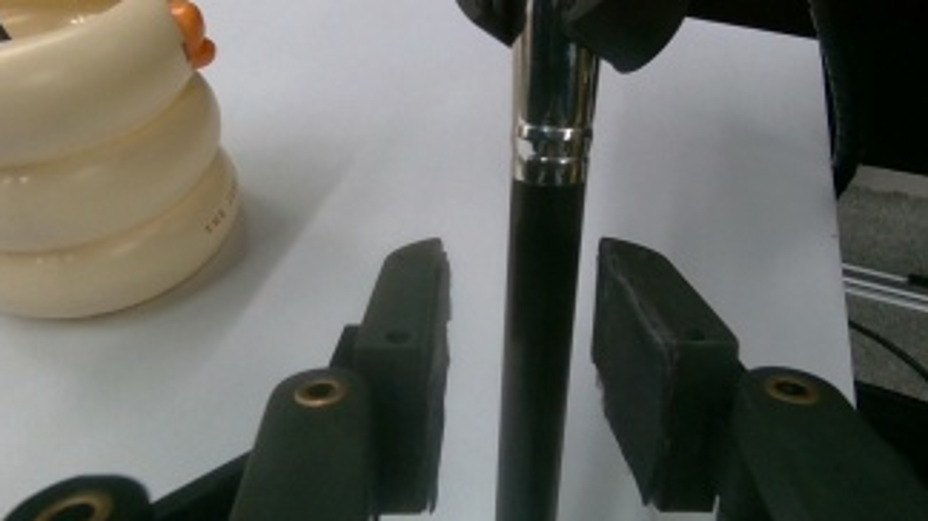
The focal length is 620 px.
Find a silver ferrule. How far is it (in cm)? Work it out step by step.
Pixel: (557, 64)
Edges: (514, 47), (582, 47)
Size in the image = 582 − 514 = 68 px
True size ≈ 1.0 cm
Depth = focal length × true size ÷ size in the image = 620 × 1.0 ÷ 68 = 9.1 cm
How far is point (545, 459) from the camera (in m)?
0.114
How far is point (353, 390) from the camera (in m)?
0.071
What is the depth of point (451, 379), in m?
0.209
